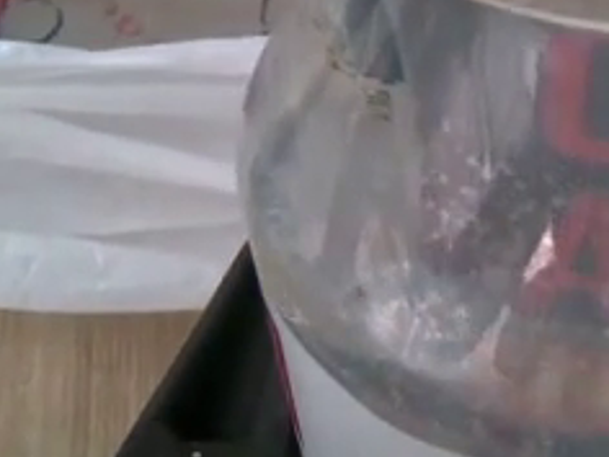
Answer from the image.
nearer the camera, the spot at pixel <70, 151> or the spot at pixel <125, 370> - the spot at pixel <70, 151>
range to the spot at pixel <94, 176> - 22 cm
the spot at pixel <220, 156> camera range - 22 cm
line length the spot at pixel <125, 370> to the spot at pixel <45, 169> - 8 cm
